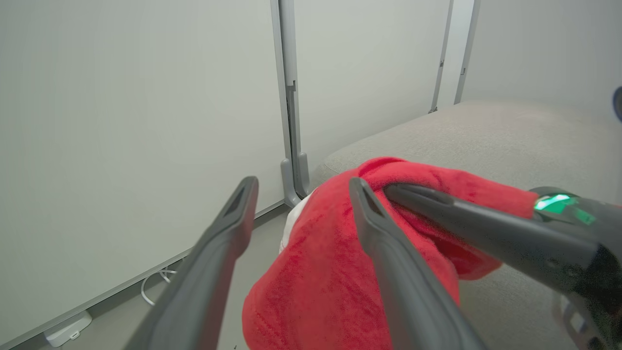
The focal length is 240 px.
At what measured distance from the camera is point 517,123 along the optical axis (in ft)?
2.200

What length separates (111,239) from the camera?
567 mm

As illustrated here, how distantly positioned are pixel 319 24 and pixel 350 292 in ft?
2.728

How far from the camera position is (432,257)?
0.098 m

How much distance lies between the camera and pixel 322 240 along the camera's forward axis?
108 mm

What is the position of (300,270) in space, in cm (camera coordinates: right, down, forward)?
(-0.5, 4.7, 10.8)

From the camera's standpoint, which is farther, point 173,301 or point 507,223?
point 507,223

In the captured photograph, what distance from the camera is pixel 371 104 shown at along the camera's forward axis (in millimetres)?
1067

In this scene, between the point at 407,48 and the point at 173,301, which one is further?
the point at 407,48

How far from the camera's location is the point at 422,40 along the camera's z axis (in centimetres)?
113.5

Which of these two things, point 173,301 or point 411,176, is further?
point 411,176

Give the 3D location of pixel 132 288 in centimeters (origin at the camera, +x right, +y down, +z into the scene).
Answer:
(-53.7, 36.1, 69.1)

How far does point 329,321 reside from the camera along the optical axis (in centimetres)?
10.1

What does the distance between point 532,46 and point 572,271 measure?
136.8 cm

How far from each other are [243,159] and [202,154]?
0.420ft

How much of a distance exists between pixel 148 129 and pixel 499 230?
2.152 ft

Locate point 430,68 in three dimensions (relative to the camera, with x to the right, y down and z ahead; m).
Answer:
(0.650, -0.544, 1.279)

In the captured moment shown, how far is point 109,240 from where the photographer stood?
565 mm

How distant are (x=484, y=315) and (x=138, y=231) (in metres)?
0.752

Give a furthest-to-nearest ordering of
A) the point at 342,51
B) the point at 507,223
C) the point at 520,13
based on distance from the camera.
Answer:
the point at 520,13 → the point at 342,51 → the point at 507,223

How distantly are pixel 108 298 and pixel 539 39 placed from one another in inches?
72.22

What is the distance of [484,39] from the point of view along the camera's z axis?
1113 mm

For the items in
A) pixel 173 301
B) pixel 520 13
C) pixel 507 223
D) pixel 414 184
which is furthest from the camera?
pixel 520 13
